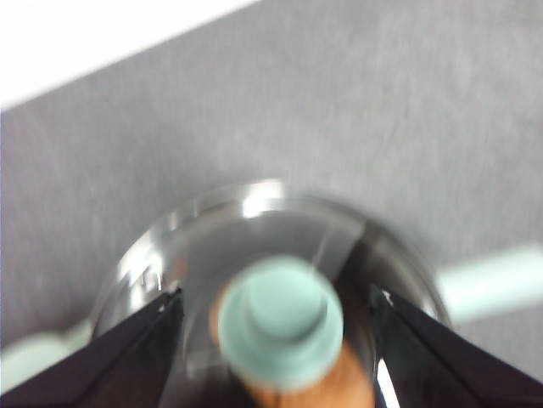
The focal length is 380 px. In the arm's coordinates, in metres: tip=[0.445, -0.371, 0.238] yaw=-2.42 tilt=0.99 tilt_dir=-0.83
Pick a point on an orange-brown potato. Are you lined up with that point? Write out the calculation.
Orange-brown potato: pixel (327, 385)
Going straight down, the gripper lands at: (281, 311)
Offset right in the picture ≈ 0.019 m
Offset up in the picture ≈ -0.012 m
Picture right, in the arm's axes = (cos(yaw), sin(yaw)) = (cos(-2.42), sin(-2.42)) = (-0.751, -0.661)
Picture up, in the arm's axes = (-sin(yaw), cos(yaw)) = (0.661, -0.751)
Move = offset right * picture right + offset up * picture up = 0.019 * (-0.751, -0.661) + (-0.012) * (0.661, -0.751) = (-0.022, -0.004) m
Target = tip + move = (0.445, -0.371) + (-0.022, -0.004) = (0.423, -0.375) m
Distance to move = sqrt((-0.022)^2 + (-0.004)^2) = 0.022 m
Lined up (within 0.02 m)? 0.022 >= 0.02, so no
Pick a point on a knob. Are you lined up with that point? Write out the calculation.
Knob: pixel (280, 321)
Going straight down, the gripper lands at: (281, 311)
Offset right in the picture ≈ 0.000 m
Offset up in the picture ≈ -0.004 m
Picture right, in the arm's axes = (cos(yaw), sin(yaw)) = (cos(-2.42), sin(-2.42)) = (-0.751, -0.661)
Picture up, in the arm's axes = (-sin(yaw), cos(yaw)) = (0.661, -0.751)
Move = offset right * picture right + offset up * picture up = 0.000 * (-0.751, -0.661) + (-0.004) * (0.661, -0.751) = (-0.003, 0.003) m
Target = tip + move = (0.445, -0.371) + (-0.003, 0.003) = (0.442, -0.368) m
Distance to move = sqrt((-0.003)^2 + 0.003^2) = 0.004 m
Lined up (within 0.02 m)? 0.004 < 0.02, so yes
